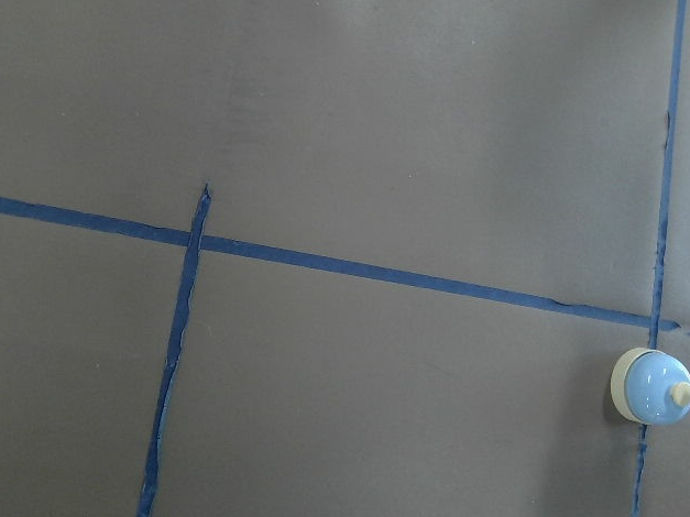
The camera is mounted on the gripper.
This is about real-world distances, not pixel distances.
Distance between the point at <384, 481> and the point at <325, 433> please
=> about 6 centimeters
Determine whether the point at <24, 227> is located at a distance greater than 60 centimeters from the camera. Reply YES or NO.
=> NO
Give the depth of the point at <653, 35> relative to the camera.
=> about 47 centimeters
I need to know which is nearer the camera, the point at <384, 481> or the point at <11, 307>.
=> the point at <11, 307>
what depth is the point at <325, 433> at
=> about 37 centimeters
